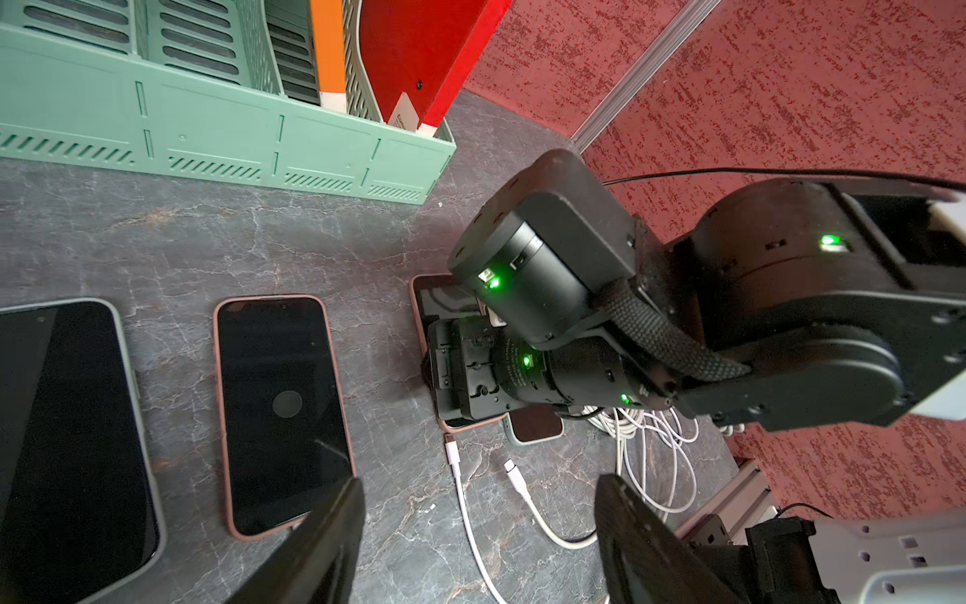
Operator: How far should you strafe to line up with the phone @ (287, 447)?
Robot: Should be 128 mm left.
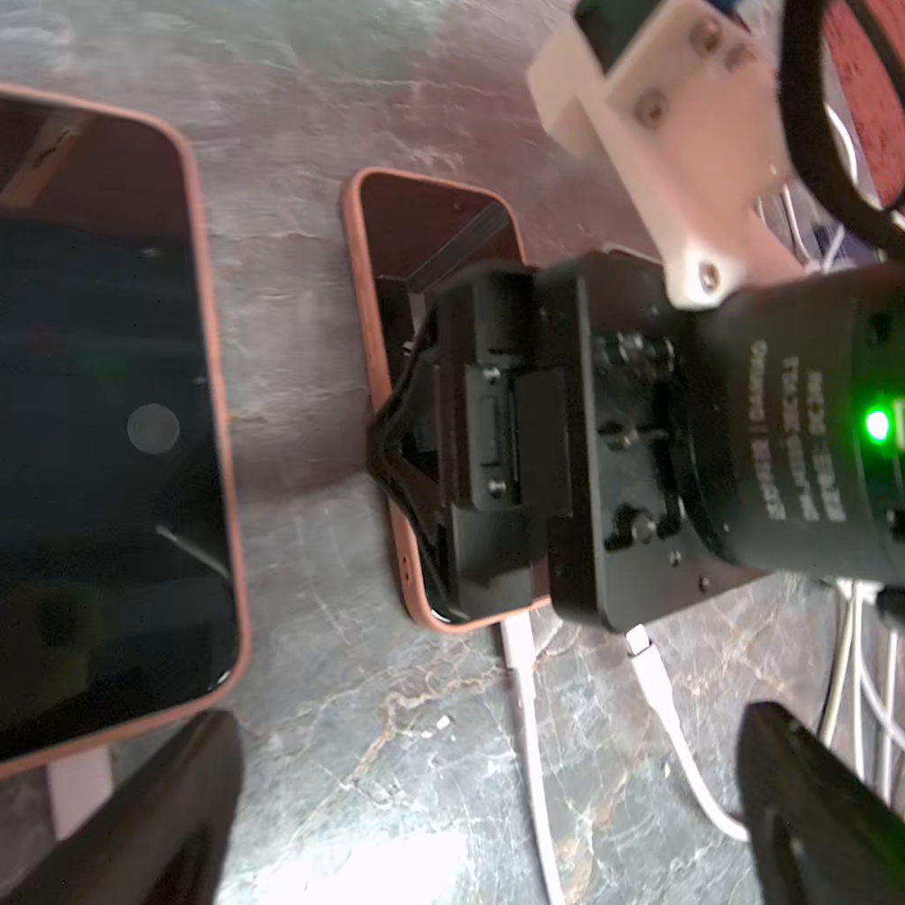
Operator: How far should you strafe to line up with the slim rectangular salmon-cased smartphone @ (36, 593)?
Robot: Should be 99 mm left.
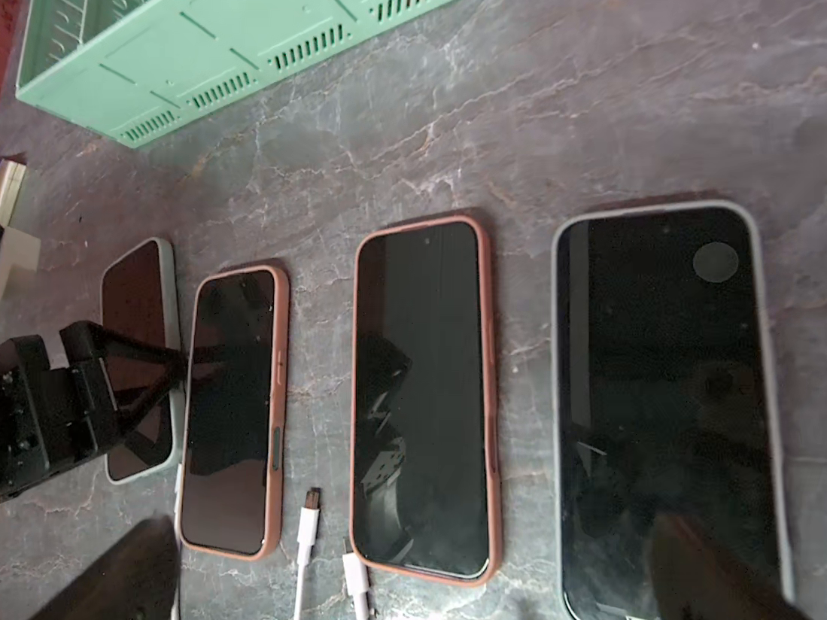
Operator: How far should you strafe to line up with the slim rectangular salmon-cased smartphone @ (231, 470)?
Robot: Should be 102 mm left.
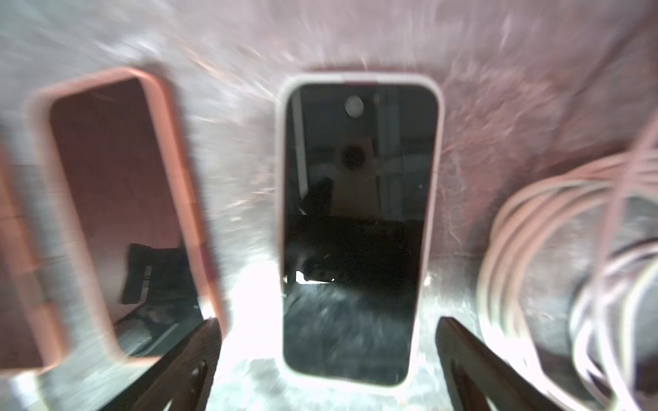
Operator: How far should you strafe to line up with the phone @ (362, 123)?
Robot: Should be 17 mm right.
